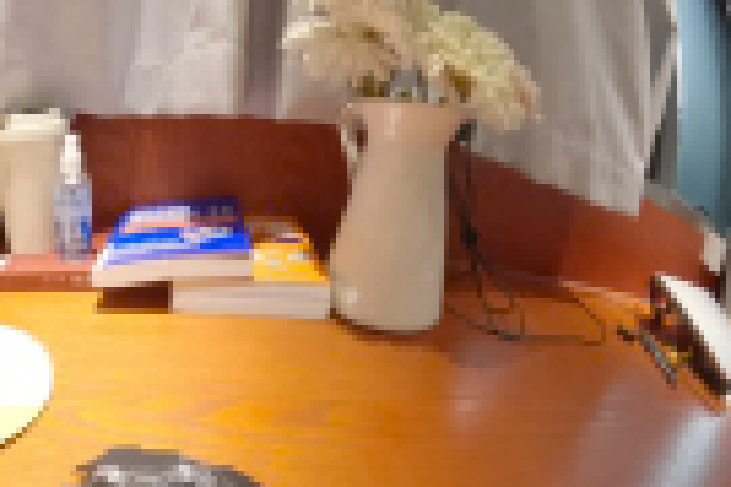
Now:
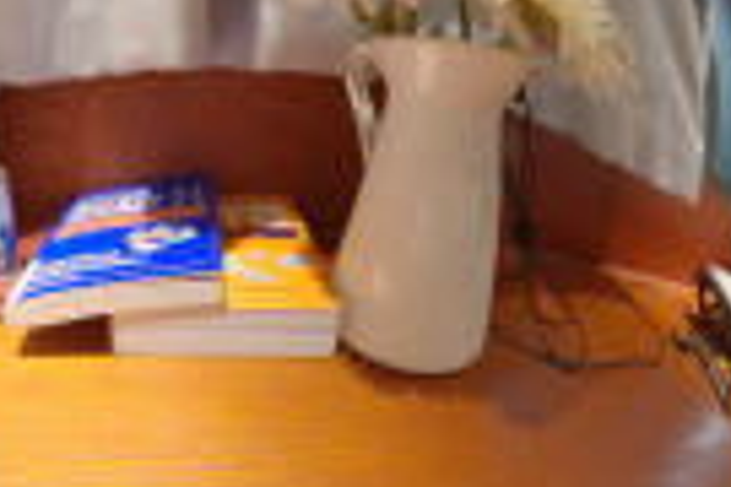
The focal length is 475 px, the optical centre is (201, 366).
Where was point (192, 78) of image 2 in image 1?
[229, 124]
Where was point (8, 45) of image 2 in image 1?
[92, 83]
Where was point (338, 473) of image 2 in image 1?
[333, 381]
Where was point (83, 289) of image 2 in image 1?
[154, 260]
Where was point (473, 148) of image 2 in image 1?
[423, 173]
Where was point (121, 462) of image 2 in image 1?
[184, 369]
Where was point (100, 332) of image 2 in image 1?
[162, 294]
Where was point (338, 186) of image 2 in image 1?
[333, 212]
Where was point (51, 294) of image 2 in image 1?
[129, 263]
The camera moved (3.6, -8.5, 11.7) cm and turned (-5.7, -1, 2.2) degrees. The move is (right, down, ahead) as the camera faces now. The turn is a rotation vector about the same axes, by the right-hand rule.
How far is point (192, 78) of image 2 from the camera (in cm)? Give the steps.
In image 1: (229, 124)
Lens distortion: too large to triangulate
Estimated depth ≈ 39.0 cm
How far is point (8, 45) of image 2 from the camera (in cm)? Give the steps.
In image 1: (92, 83)
Lens distortion: too large to triangulate
Estimated depth ≈ 30.4 cm
